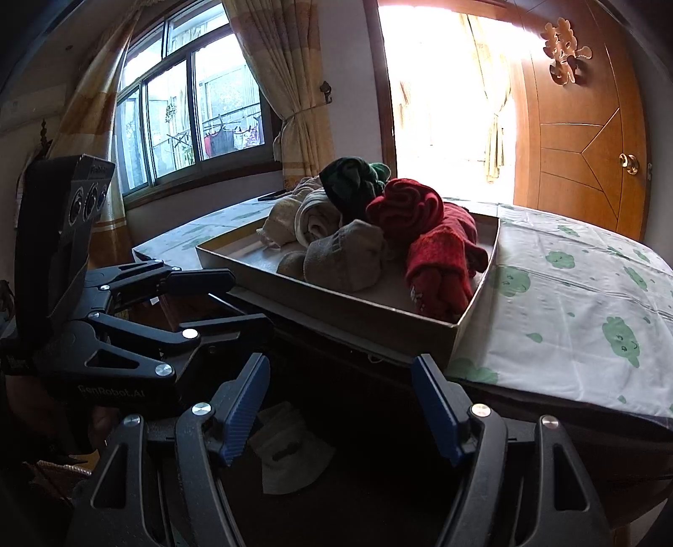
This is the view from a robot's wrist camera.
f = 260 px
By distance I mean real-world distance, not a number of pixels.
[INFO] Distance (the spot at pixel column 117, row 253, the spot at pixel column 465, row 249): 70.0 inches.
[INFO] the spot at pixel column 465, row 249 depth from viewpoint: 6.8 inches.
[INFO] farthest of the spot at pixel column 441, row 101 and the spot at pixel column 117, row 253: The spot at pixel column 441, row 101.
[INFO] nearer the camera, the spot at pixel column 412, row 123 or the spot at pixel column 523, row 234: The spot at pixel column 523, row 234.
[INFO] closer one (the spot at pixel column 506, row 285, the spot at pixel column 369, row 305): The spot at pixel column 369, row 305.
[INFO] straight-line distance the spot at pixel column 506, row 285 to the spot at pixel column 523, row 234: 6.5 inches.
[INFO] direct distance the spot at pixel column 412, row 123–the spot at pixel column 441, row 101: 12.0 inches.
